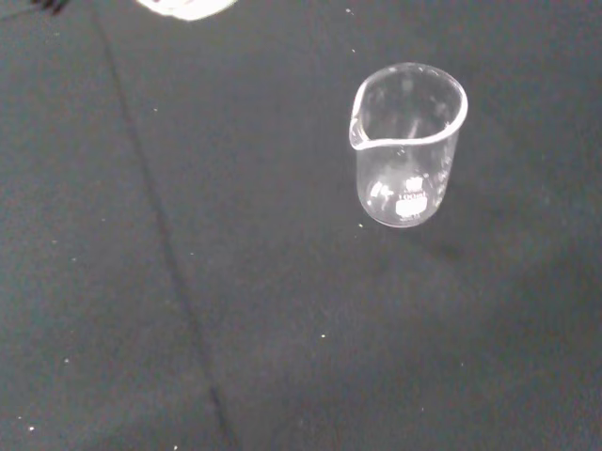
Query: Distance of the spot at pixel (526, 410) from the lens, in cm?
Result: 27 centimeters
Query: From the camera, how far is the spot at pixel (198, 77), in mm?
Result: 405 millimeters
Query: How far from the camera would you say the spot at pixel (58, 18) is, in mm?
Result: 450 millimeters
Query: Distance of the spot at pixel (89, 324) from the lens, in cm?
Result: 31 centimeters
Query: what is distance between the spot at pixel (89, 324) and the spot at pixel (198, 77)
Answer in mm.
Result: 189 millimeters
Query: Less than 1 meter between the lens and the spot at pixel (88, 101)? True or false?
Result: true
